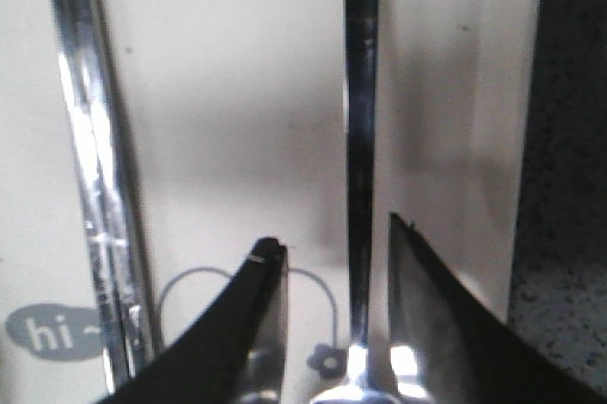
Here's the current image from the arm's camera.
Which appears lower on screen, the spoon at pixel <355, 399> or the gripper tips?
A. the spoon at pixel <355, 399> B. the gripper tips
A. the spoon at pixel <355, 399>

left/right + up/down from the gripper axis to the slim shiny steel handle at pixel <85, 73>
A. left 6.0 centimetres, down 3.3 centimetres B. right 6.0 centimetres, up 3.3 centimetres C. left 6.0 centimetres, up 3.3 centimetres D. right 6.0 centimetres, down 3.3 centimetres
C. left 6.0 centimetres, up 3.3 centimetres

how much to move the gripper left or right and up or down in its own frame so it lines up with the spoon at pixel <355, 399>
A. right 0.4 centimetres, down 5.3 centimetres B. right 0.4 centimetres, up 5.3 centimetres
A. right 0.4 centimetres, down 5.3 centimetres

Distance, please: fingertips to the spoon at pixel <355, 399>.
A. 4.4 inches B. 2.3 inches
B. 2.3 inches

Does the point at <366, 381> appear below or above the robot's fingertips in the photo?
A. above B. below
B. below

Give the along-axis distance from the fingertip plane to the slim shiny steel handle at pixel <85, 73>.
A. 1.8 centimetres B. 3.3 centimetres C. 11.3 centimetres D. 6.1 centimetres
B. 3.3 centimetres

